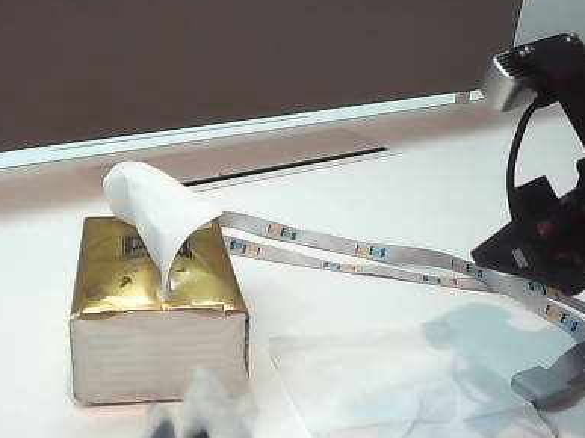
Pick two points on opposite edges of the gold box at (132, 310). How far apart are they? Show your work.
Real size ≈ 9.4 cm
Edge pixels: (71, 310), (245, 310)
Apparent size = 245 − 71 = 174 px
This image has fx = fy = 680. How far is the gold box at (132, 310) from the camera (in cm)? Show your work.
Depth = focal length × real size / apparent size = 680 × 9.4 / 174 = 36.7 cm
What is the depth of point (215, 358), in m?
0.39
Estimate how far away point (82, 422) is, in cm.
37.4
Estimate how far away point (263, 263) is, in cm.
55.9
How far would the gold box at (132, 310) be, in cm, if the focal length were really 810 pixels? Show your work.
Depth = focal length × real size / apparent size = 810 × 9.4 / 174 = 43.8 cm
